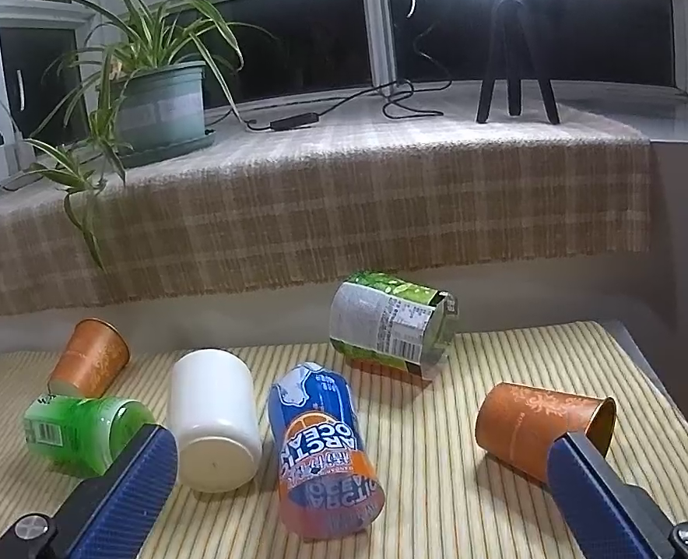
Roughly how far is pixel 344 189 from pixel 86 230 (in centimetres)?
24.7

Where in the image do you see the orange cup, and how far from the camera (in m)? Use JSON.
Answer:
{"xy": [90, 359], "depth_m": 0.431}

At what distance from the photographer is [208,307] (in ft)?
1.684

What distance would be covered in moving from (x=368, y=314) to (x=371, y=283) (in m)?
0.032

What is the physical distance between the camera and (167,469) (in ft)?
0.334

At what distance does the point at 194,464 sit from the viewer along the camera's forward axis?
0.303 meters

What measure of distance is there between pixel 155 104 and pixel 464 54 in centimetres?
86.0

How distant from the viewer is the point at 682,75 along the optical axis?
3.430 ft

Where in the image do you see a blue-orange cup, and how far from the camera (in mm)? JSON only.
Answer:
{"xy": [328, 453], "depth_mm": 274}

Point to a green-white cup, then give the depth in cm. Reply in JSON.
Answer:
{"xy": [394, 324], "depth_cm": 39.8}

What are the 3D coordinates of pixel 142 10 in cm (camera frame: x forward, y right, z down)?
(52.6, -27.1, -36.0)

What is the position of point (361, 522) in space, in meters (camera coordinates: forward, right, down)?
(0.277, 0.010, 0.155)

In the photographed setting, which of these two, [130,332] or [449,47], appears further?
[449,47]

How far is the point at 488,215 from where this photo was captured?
0.458 m

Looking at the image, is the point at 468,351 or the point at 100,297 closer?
the point at 468,351

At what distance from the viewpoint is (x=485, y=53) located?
1097 millimetres

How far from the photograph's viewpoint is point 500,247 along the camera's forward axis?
1.550ft

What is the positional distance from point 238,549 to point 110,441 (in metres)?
0.125

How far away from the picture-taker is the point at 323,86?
1.154 m

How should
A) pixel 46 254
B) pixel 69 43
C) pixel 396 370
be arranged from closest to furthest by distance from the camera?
pixel 396 370 < pixel 46 254 < pixel 69 43
